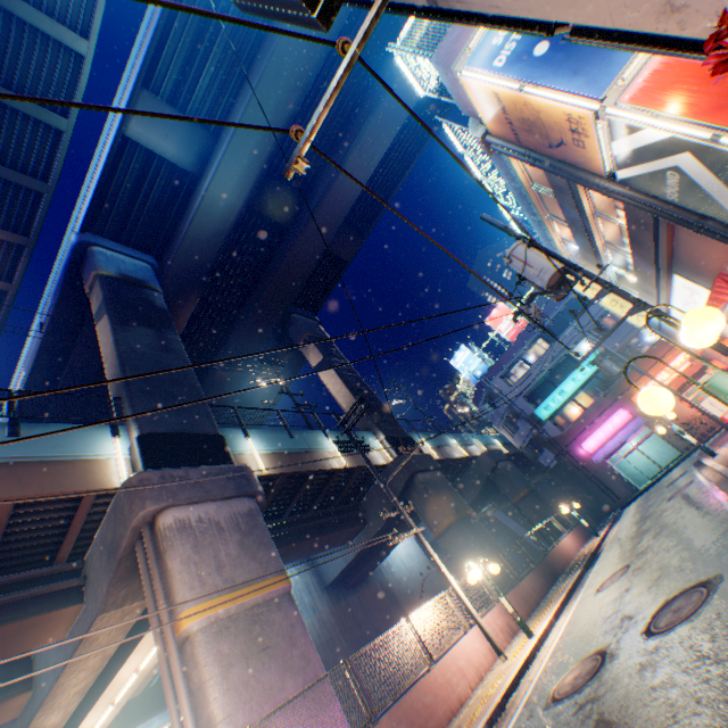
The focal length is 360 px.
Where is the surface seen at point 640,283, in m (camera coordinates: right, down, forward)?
(12.48, -3.61, 16.41)

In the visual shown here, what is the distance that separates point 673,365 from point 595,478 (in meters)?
10.8

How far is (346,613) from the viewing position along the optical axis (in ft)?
73.1

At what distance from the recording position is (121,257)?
67.3ft

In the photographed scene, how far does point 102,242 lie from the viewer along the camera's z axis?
67.1 feet

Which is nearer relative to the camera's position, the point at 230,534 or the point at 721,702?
the point at 721,702

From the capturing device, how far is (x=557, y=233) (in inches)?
763

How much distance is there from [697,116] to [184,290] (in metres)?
24.7

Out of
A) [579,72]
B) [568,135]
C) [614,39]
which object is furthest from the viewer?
[568,135]

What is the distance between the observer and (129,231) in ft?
70.4

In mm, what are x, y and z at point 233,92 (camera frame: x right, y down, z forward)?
(-7100, -14790, 19844)

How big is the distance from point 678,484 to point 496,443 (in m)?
21.3

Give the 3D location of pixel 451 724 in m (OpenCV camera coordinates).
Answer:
(2.02, 8.35, 8.44)

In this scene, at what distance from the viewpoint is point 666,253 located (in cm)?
1218

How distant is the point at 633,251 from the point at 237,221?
20727 millimetres

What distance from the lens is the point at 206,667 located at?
26.7ft

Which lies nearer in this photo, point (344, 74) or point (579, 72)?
point (344, 74)

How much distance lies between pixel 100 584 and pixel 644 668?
13.0 m

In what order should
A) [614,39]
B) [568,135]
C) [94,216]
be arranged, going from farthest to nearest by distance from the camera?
[94,216]
[568,135]
[614,39]

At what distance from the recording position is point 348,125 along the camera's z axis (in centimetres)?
2414

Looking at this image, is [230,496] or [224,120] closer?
[230,496]

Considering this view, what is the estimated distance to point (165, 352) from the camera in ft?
53.1

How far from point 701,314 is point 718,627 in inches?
157
